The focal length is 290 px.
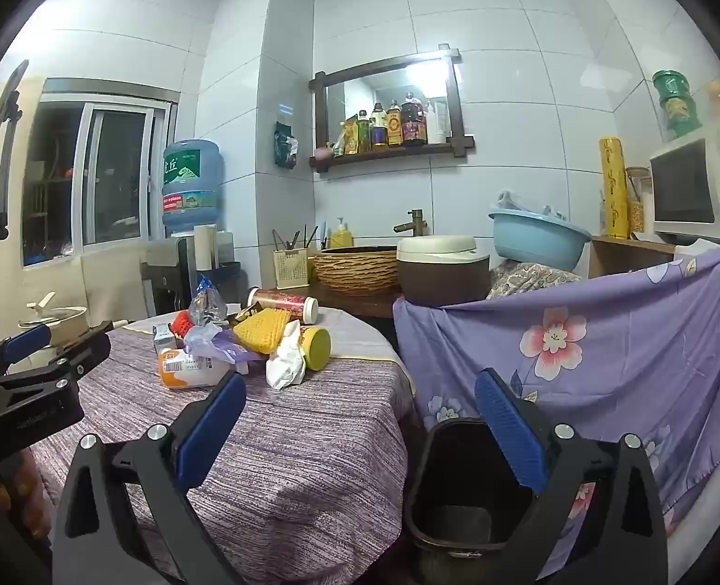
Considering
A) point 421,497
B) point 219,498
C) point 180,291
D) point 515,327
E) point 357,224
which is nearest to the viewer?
point 219,498

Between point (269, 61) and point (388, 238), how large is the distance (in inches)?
40.95

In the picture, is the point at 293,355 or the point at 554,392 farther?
the point at 554,392

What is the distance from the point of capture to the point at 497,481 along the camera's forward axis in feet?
1.58

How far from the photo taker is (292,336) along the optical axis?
0.43m

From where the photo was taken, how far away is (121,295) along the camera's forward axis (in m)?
0.93

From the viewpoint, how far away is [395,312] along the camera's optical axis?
0.79 metres

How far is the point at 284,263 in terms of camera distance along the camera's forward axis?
112.0 centimetres

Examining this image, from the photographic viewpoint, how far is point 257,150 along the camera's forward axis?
3.308 feet

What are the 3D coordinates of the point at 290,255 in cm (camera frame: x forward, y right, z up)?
(111.8, -27.8, 14.8)

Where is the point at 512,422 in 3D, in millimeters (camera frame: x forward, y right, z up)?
(75, 48, -42)

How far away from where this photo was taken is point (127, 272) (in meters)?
0.95

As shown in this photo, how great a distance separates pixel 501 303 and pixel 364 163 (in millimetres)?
948

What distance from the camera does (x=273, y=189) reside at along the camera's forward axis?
3.678 feet

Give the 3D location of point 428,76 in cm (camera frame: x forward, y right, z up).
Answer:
(101.1, 31.3, 99.4)

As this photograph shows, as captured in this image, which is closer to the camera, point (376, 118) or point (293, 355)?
point (293, 355)

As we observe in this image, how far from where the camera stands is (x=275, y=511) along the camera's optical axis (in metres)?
0.19

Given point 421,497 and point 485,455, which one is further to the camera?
point 485,455

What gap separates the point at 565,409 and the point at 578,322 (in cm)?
17.9

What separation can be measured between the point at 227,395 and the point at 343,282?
824 mm

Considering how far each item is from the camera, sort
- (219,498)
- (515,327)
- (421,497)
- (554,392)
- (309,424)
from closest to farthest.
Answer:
(219,498) → (309,424) → (421,497) → (554,392) → (515,327)

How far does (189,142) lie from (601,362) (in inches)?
57.32

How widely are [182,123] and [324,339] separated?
1428mm
